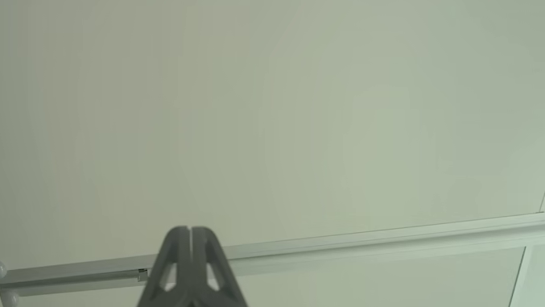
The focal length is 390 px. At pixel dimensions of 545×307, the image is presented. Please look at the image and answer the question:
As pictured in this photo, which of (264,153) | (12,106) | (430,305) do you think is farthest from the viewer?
(430,305)

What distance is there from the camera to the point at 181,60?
610 millimetres

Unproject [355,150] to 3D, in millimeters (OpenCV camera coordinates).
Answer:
(138, -3, 725)

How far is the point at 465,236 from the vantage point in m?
0.821

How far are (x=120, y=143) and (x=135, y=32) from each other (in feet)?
0.547

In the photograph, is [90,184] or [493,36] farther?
[493,36]

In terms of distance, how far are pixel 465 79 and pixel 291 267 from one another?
434 millimetres

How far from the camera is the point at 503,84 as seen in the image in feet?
2.498

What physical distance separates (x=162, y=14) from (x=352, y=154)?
0.385 meters

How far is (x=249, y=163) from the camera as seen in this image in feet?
2.241

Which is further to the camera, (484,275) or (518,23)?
(484,275)

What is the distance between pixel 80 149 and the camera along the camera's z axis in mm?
594

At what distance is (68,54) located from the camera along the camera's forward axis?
557mm

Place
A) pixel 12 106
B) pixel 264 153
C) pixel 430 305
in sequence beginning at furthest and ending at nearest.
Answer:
pixel 430 305
pixel 264 153
pixel 12 106

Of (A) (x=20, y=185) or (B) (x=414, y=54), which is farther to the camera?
(B) (x=414, y=54)

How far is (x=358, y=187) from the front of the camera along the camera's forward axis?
29.36 inches

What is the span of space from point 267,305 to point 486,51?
1.895ft

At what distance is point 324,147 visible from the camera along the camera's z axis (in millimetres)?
710

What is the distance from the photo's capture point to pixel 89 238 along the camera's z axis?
63.4 centimetres

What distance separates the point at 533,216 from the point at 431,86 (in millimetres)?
362

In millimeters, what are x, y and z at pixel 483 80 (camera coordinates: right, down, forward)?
(346, -117, 750)

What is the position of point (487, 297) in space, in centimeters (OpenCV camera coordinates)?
(45.2, 30.7, 88.7)

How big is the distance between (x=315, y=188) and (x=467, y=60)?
12.46 inches
